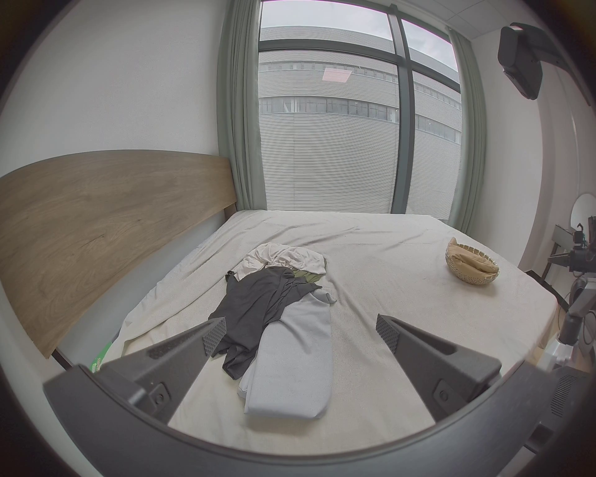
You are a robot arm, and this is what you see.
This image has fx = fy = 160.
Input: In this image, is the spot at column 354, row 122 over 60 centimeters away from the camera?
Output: yep
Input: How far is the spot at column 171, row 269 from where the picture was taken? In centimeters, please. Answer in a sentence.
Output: The distance from the camera to the spot at column 171, row 269 is 60.3 centimeters.
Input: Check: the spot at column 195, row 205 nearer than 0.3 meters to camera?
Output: nope
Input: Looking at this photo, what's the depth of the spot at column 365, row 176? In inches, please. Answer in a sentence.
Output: From the viewpoint of this photo, the spot at column 365, row 176 is 56.8 inches away.
